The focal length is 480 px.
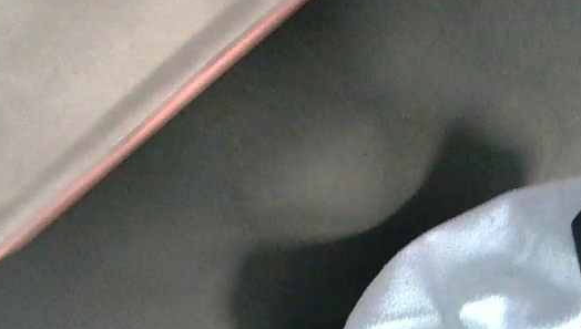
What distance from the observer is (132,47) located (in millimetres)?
125

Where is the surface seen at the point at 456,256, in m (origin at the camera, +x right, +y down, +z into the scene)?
(0.043, 0.024, 0.124)

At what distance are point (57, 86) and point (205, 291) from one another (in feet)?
0.229

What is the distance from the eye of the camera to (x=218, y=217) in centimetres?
13.9

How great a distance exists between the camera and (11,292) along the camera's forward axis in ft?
0.461

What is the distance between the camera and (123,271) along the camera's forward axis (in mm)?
141

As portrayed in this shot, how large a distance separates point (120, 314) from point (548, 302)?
12.0 cm

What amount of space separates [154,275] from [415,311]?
0.247 ft

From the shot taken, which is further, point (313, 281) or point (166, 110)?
point (313, 281)

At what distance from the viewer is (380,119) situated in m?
0.137

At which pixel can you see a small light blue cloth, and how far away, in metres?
(447, 300), 0.123 metres

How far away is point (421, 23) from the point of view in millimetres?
133

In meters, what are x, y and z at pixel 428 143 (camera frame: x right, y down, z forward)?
(0.039, -0.006, 0.138)

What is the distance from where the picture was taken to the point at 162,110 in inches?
4.83

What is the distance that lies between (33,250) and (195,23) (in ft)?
0.264

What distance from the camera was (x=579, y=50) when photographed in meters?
0.136
